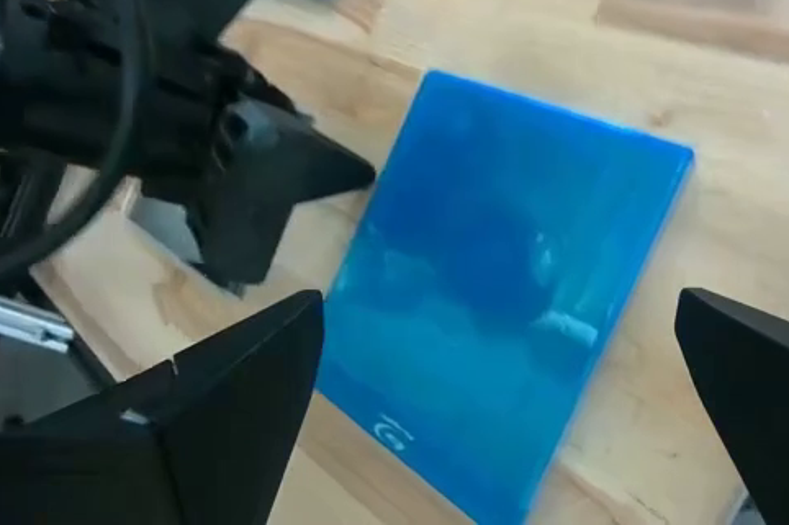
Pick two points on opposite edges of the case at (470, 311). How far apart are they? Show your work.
Real span ~ 17.3 cm
Opposite edges: (402, 460), (564, 110)
Span in pixels = sqrt((564 - 402)**2 + (460 - 110)**2) = 386 px
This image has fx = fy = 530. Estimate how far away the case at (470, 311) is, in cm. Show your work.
Depth = focal length * real span / span in pixels = 530 * 17.3 / 386 = 23.8 cm
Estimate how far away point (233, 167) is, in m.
0.158
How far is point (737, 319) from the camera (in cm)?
9.0
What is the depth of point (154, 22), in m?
0.192
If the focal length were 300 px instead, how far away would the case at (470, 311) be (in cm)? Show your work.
Depth = focal length * real span / span in pixels = 300 * 17.3 / 386 = 13.4 cm
